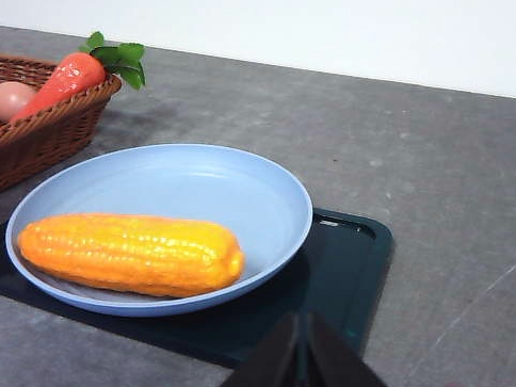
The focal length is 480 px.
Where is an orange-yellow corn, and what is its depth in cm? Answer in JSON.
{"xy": [152, 255], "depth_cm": 26.7}
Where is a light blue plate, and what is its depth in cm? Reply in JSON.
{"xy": [235, 188], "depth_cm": 40.3}
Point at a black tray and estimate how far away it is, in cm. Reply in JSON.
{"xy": [332, 278], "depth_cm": 32.2}
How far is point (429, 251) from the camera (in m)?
0.360
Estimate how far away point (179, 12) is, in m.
0.761
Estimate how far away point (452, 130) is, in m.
0.563
